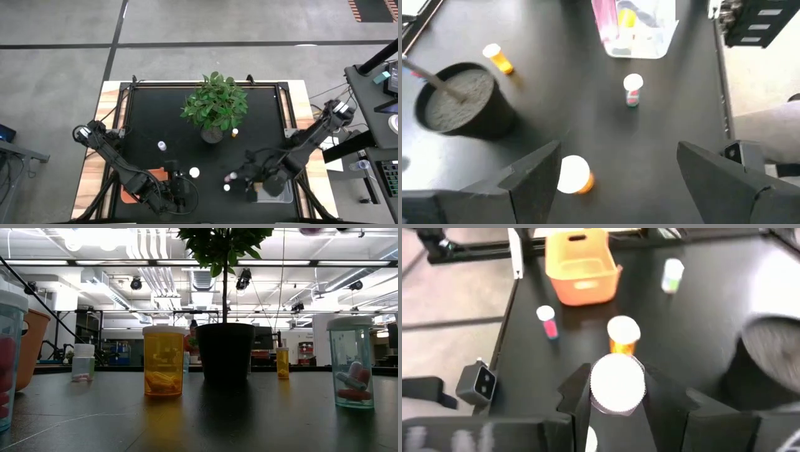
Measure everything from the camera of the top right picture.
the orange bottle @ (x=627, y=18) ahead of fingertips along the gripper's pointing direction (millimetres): 344
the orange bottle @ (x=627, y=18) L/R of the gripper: right
